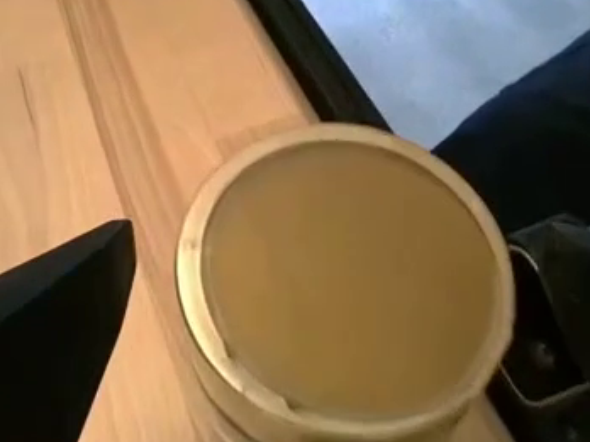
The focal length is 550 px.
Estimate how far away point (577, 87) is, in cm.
57.9
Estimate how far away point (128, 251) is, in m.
0.103
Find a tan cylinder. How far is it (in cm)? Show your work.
Pixel: (339, 278)
Edge pixels: (177, 287), (514, 287)
Size in the image = 514 - 177 = 337 px
Physical size ~ 5.7 cm
Distance from the camera = focal length * physical size / size in the image = 550 * 5.7 / 337 = 9.3 cm
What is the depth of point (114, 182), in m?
0.226
